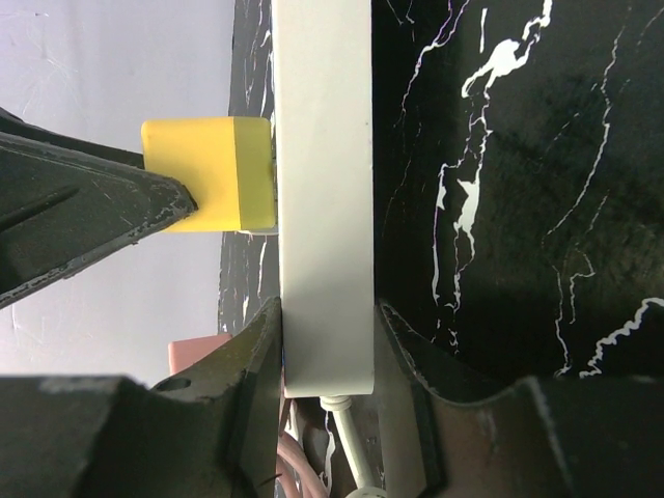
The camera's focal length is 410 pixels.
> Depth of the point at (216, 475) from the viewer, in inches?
2.5 inches
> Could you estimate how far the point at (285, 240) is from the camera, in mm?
131 millimetres
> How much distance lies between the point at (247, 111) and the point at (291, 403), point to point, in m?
0.229 metres
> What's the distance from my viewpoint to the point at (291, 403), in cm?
25.7 centimetres
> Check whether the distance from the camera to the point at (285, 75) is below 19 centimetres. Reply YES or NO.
YES
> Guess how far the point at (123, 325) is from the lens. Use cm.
50.2 centimetres
